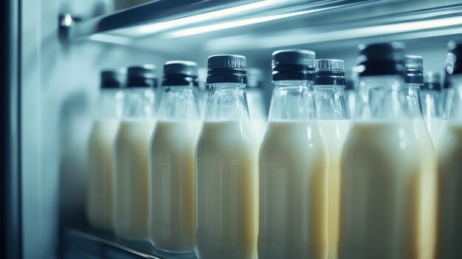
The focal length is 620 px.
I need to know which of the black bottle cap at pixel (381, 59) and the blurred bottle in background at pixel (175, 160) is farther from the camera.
the blurred bottle in background
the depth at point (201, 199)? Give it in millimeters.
575mm
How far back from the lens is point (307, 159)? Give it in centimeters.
52.6cm
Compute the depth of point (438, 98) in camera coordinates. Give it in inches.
23.7in
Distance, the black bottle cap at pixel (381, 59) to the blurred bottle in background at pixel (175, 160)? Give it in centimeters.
23.5cm
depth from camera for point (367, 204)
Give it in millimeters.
491mm
